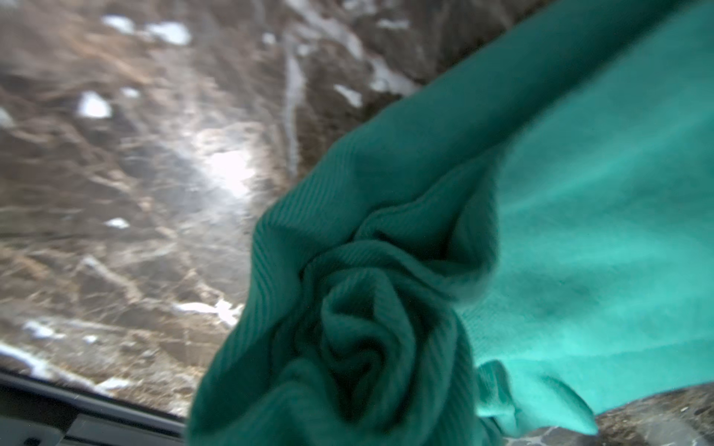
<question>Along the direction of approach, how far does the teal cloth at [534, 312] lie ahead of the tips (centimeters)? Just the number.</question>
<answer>2.2</answer>
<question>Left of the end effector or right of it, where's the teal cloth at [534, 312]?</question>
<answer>right</answer>
